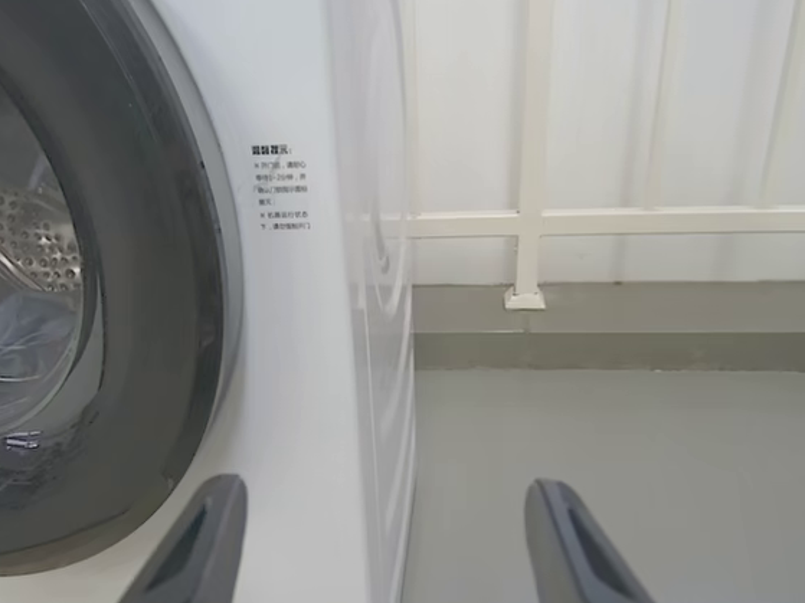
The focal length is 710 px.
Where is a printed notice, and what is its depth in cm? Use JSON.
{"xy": [278, 183], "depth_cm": 38.2}
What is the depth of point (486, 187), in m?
1.185
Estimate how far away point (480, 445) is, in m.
1.022
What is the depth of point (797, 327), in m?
1.165
